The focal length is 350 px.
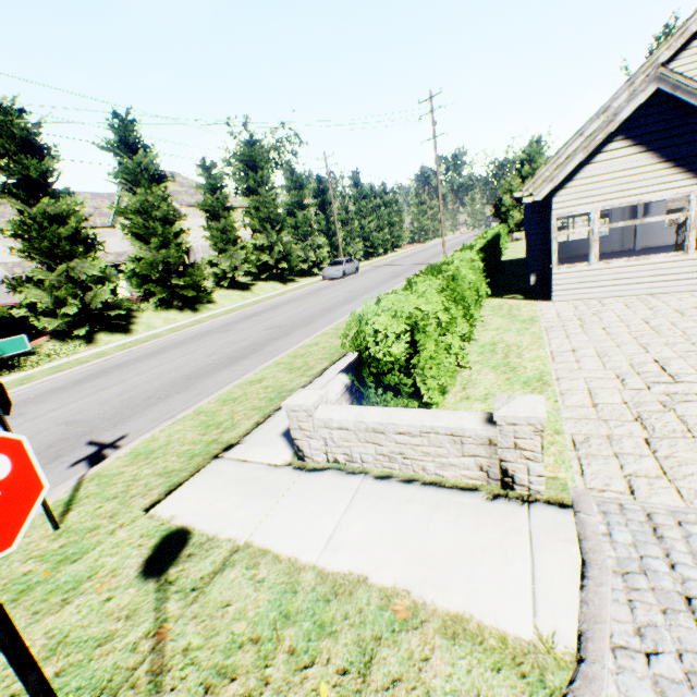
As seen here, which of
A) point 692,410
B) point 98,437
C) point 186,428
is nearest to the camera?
point 692,410

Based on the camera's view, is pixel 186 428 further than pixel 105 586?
Yes

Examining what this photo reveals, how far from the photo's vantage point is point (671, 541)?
2820 millimetres

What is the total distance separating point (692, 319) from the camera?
741cm

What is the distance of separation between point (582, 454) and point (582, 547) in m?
1.48

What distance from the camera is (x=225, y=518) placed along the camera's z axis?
3.85m

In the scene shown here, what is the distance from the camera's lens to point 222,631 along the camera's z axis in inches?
105

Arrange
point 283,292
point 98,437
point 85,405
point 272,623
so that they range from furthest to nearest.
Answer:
1. point 283,292
2. point 85,405
3. point 98,437
4. point 272,623

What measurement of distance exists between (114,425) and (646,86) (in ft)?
46.1

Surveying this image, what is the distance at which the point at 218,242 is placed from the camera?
25.1 m

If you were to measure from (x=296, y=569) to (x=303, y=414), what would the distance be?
1.72 m

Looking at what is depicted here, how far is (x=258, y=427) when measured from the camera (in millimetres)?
5840

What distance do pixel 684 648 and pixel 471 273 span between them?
7658mm

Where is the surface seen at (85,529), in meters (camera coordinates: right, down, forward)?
(-3.08, 2.12, 4.08)

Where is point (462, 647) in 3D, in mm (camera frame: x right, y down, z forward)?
(749, 1969, 2295)

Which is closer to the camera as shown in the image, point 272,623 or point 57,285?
point 272,623

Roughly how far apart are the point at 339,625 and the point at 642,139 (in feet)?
39.7

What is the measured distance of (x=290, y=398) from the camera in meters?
4.46

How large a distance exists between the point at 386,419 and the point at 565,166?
364 inches

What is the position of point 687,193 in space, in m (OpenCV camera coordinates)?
(8.49, -3.89, 8.73)

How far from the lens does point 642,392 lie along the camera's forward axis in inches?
199

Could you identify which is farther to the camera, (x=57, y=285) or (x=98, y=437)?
(x=57, y=285)

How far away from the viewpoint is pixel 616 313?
8688mm
